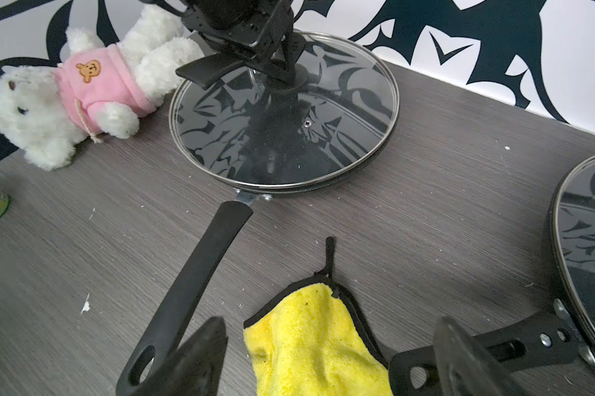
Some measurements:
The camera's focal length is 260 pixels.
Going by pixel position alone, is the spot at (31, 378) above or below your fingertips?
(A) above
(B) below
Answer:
B
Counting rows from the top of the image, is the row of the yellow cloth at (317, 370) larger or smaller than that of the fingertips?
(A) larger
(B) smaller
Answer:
A
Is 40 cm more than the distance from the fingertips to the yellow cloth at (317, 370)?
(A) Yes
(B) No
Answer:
A
